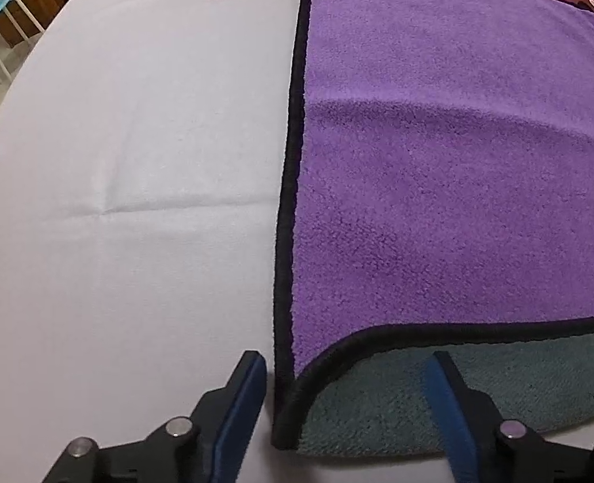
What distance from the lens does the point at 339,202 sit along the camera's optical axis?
5.85 inches

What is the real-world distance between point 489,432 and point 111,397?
0.147 meters

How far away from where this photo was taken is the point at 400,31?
0.610ft

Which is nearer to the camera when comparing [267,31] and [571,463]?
[571,463]

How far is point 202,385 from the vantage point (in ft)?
0.432

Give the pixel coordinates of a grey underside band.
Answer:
(517,393)

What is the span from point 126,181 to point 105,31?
0.165m

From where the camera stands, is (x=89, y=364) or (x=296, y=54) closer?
(x=89, y=364)

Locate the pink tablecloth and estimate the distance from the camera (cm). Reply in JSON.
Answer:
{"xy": [114, 157], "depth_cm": 17.2}

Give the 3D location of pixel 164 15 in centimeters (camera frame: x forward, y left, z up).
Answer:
(21.6, 10.5, 17.1)

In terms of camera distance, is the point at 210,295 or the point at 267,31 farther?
the point at 267,31

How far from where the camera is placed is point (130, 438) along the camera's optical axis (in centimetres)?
12.5

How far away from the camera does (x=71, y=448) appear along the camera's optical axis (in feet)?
0.211

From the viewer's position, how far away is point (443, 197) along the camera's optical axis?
0.148m

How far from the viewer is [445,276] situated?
0.135 meters

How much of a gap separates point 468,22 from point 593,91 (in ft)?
0.340

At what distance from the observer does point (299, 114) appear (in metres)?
0.166

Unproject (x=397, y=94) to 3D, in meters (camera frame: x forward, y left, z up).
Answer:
(0.166, -0.049, 0.077)
